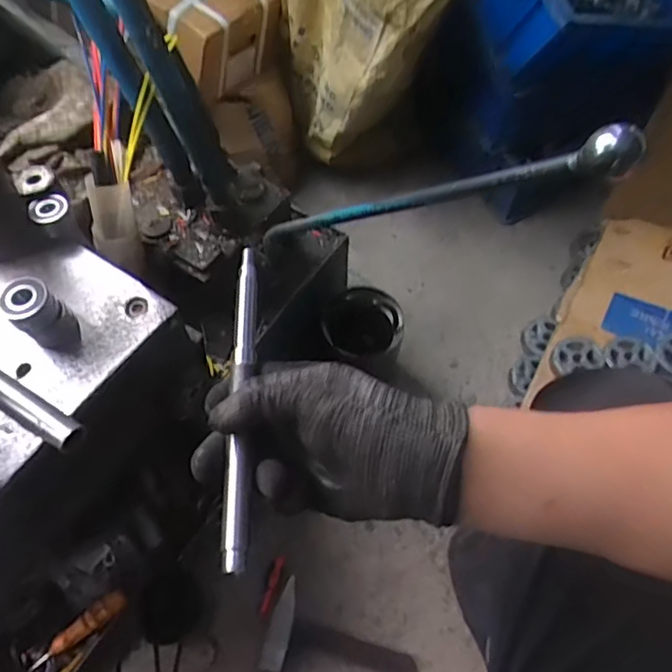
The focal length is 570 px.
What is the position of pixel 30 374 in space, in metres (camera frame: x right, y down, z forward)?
(-0.254, 0.032, 0.477)

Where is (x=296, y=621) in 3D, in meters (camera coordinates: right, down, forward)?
(-0.053, 0.382, 0.766)

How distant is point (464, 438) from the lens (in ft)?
0.978

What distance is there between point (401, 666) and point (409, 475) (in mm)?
584

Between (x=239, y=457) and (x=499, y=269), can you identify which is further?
(x=499, y=269)

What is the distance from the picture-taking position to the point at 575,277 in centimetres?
101.8

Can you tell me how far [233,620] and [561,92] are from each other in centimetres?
113.9

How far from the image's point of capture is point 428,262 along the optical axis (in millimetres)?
1095

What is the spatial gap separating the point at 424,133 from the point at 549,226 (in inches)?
12.33

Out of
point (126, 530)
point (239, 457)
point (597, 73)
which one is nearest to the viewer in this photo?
point (239, 457)

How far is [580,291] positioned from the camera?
1008 mm

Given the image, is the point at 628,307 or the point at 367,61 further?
the point at 628,307

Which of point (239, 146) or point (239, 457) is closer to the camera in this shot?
point (239, 457)

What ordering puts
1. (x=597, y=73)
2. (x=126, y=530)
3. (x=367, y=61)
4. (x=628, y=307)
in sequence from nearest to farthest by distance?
(x=126, y=530) → (x=367, y=61) → (x=628, y=307) → (x=597, y=73)

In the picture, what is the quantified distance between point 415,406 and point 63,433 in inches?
10.76

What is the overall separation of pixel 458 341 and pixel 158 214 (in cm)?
55.6

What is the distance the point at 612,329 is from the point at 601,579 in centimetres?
71.7

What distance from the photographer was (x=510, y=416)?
0.312m

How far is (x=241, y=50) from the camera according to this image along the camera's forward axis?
97.5 cm

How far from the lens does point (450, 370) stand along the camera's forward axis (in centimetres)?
99.4

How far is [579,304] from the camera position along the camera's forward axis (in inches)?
39.46

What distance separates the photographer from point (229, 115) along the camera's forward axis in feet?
3.356

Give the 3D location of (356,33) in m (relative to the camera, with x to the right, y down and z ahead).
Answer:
(0.031, -0.457, 0.865)
